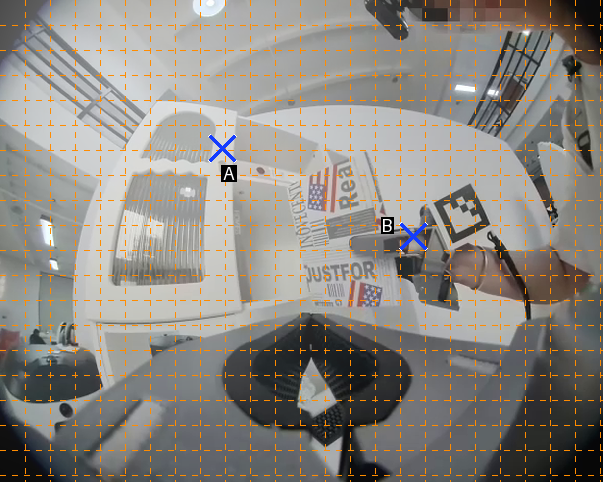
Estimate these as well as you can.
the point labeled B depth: 173 millimetres
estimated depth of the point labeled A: 362 millimetres
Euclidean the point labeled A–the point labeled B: 479 millimetres
